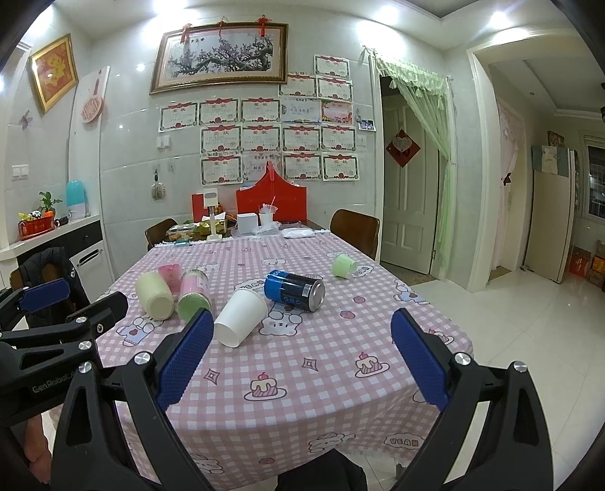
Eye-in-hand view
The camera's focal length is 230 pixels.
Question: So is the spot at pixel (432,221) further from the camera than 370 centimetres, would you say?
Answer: No.

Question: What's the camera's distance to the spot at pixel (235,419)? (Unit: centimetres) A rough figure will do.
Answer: 21 centimetres.

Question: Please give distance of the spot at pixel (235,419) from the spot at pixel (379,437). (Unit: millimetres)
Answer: 220 millimetres.

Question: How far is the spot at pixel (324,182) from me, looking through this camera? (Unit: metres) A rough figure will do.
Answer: 1.58 metres.

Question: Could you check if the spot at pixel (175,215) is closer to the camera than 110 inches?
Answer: Yes.

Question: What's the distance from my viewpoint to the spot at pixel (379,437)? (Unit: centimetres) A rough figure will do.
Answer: 25 centimetres.

